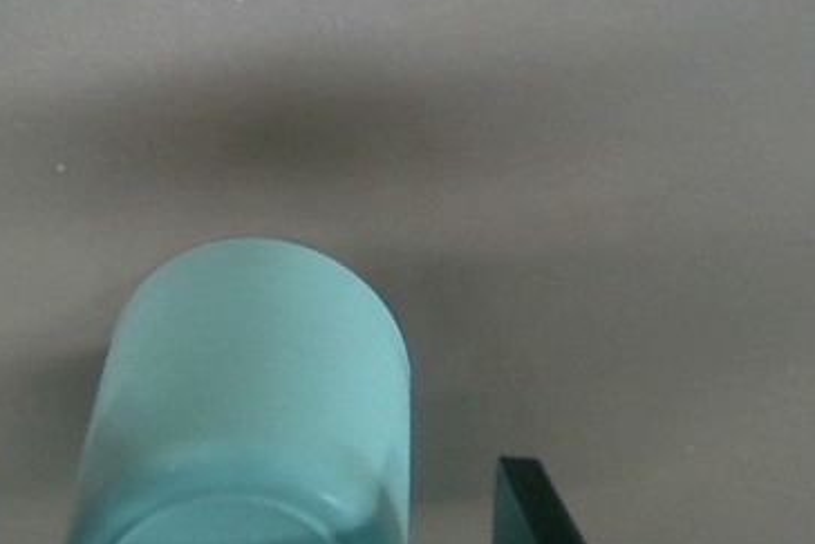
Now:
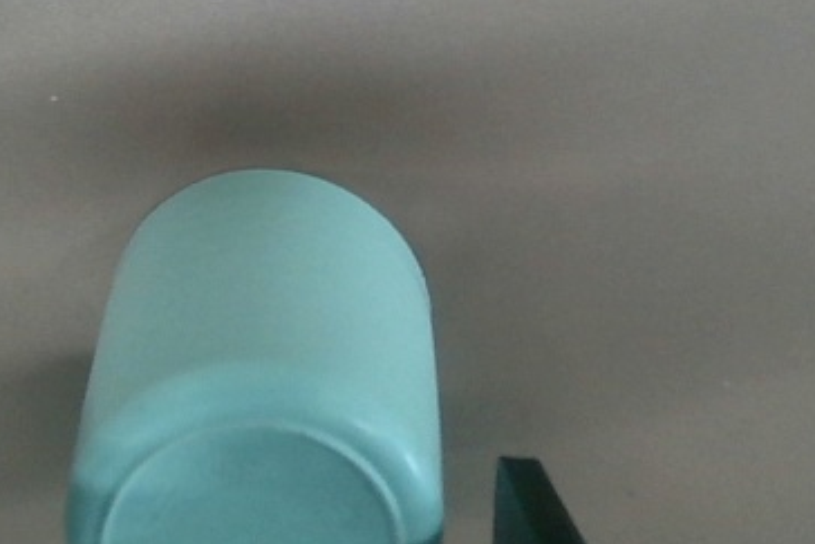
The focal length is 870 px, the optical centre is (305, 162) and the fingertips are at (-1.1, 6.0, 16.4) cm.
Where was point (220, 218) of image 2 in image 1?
[212, 288]
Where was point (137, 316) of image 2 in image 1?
[132, 382]
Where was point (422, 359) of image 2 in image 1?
[394, 421]
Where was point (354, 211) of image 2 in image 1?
[336, 281]
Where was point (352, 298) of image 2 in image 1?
[328, 373]
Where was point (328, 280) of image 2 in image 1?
[306, 356]
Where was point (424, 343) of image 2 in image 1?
[398, 404]
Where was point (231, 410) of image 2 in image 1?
[211, 484]
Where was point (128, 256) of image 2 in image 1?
[129, 313]
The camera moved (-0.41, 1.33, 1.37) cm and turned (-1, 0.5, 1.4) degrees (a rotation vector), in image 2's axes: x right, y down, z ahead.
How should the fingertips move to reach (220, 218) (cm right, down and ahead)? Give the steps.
In image 1: (212, 288)
Lens distortion: small
Without the rotation = (212, 288) rotated by (1, -0.5, -1.4) degrees = (207, 275)
Disparity in y = 275 - 218 = 57 px
Pixels from centre = 275 - 162 = 113 px
Depth = (focal length * move down - pixels from centre * move ahead) / disparity = (870 * 1.33 - 113 * 1.37) / 57 = (1157.1 - 154.81) / 57 = 1002.29 / 57 = 17.6 cm
Right of the camera = (x - centre x) * depth / focal length = (220 - 305) * 17.6 / 870 = -1.7 cm
Down from the camera = (y - centre y) * depth / focal length = (218 - 162) * 17.6 / 870 = 1.1 cm
Offset = (right, down, depth) - fingertips = (-1.7, 1.1, 17.6) - (-1.1, 6.0, 16.4) = (-0.6, -4.9, 1.2) cm
Between the fingers? no
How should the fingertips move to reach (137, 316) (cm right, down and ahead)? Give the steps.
In image 1: (132, 382)
Lens distortion: small
Without the rotation = (132, 382) rotated by (1, -0.5, -1.4) degrees = (130, 371)
Disparity in y = 371 - 316 = 55 px
Pixels from centre = 371 - 162 = 209 px
Depth = (focal length * move down - pixels from centre * move ahead) / disparity = (870 * 1.33 - 209 * 1.37) / 55 = (1157.1 - 286.33) / 55 = 870.77 / 55 = 15.8 cm
Right of the camera = (x - centre x) * depth / focal length = (137 - 305) * 15.8 / 870 = -3.1 cm
Down from the camera = (y - centre y) * depth / focal length = (316 - 162) * 15.8 / 870 = 2.8 cm
Offset = (right, down, depth) - fingertips = (-3.1, 2.8, 15.8) - (-1.1, 6.0, 16.4) = (-2.0, -3.2, -0.6) cm
Between the fingers? no
